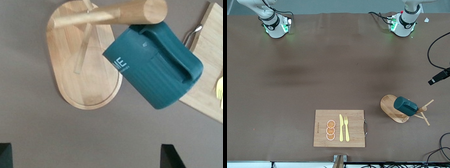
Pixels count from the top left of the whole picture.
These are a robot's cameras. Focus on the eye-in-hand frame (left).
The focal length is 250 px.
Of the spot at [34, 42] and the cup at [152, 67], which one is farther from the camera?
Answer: the spot at [34, 42]
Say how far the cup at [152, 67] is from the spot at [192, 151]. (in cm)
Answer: roughly 45.7 cm
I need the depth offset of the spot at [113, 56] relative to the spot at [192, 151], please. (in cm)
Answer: roughly -37.2 cm
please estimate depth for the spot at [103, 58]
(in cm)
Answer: roughly 51.2 cm
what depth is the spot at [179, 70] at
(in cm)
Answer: roughly 27.5 cm
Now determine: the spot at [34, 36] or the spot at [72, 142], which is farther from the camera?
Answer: the spot at [72, 142]
